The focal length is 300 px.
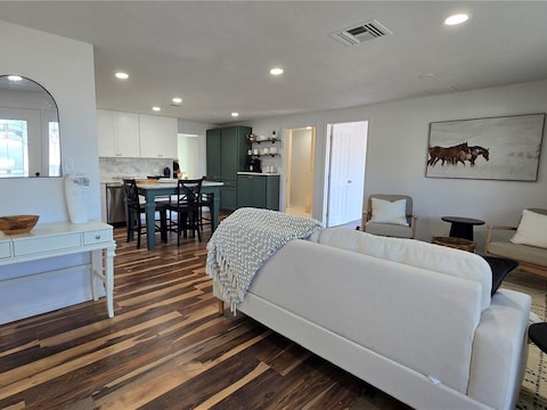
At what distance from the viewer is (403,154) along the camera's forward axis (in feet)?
16.7

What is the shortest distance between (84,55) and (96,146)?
77cm

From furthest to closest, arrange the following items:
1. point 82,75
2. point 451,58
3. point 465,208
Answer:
point 465,208, point 451,58, point 82,75

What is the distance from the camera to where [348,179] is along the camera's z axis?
665cm

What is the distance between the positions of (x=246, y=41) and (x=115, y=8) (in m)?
1.02

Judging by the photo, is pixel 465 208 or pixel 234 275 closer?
pixel 234 275

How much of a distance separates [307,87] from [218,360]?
3.42 metres

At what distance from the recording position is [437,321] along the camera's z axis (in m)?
1.39

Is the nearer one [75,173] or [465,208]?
[75,173]

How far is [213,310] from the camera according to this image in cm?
259

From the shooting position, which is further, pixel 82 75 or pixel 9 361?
pixel 82 75

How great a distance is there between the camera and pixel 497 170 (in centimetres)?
433

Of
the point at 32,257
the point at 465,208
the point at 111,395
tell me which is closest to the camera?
the point at 111,395

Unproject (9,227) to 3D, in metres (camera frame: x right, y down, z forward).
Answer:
(-1.79, 0.15, 1.85)

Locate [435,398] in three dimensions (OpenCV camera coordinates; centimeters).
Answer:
(70, 85, 142)

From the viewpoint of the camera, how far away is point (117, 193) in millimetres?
5408

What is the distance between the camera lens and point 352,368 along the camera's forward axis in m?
1.68

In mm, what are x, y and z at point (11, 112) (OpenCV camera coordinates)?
(-2040, -724, 2120)

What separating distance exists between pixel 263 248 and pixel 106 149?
4.88 metres

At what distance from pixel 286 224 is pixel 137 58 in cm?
226

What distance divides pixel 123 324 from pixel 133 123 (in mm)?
4690

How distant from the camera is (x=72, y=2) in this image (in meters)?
1.81

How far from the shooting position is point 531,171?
13.5 ft
